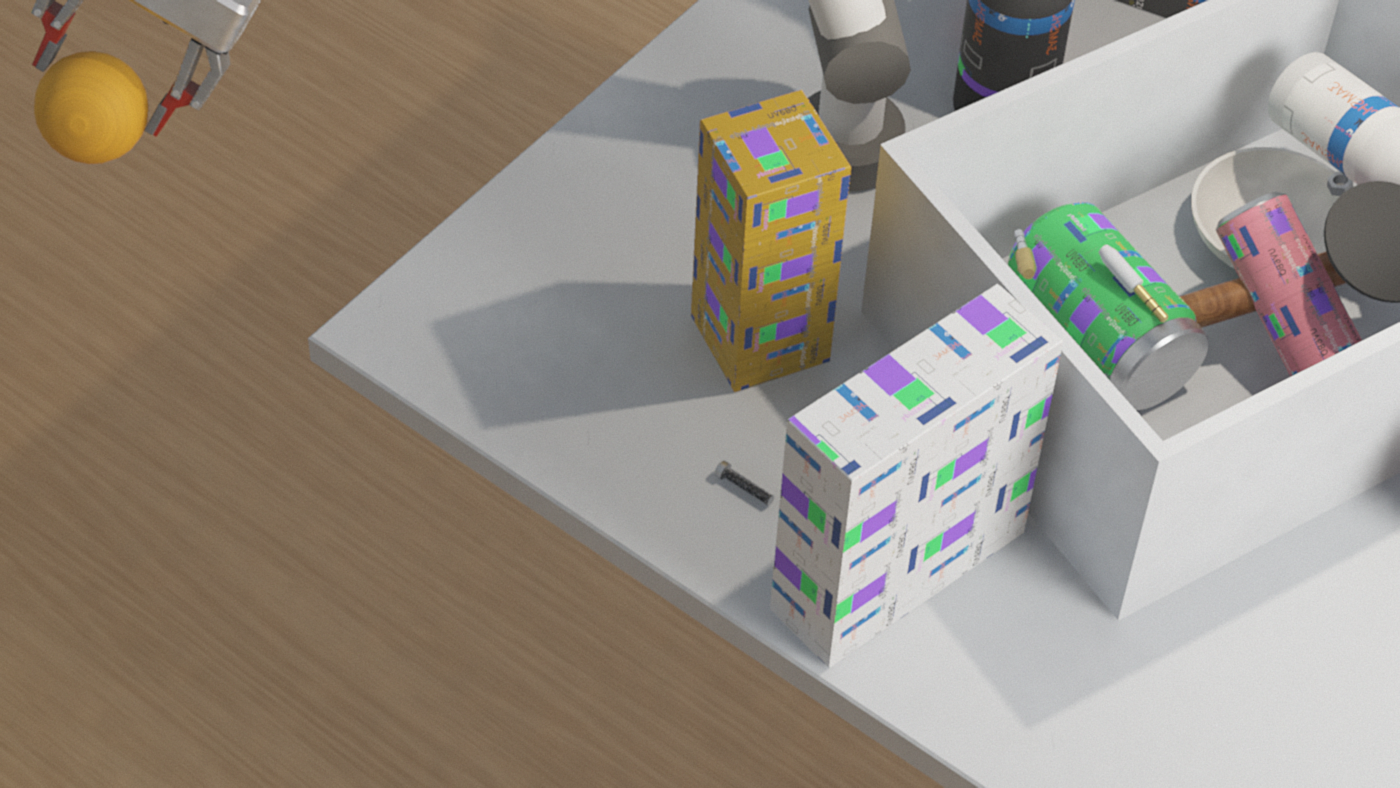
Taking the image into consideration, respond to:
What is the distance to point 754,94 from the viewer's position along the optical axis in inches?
84.80

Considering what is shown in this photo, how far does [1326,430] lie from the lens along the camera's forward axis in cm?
183.9

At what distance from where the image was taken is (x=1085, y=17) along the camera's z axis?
221.6cm

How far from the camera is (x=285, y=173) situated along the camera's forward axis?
3.279 meters

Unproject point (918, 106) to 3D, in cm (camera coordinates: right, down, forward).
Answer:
(16.2, -21.3, 215.2)

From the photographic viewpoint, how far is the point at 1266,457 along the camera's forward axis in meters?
1.818

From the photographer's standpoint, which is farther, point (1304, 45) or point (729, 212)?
point (1304, 45)

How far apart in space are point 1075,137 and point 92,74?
0.667 metres

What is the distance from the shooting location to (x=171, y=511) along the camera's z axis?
2.982 m

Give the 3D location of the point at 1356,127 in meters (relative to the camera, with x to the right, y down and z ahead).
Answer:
(0.444, -0.180, 1.962)

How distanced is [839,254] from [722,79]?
0.989ft

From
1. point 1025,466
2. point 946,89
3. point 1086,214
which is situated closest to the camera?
point 1025,466

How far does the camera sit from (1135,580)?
1.842 metres

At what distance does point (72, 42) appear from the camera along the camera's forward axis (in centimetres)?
339.6

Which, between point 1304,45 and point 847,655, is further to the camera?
point 1304,45

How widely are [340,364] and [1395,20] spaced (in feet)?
2.517

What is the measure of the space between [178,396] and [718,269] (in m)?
1.285
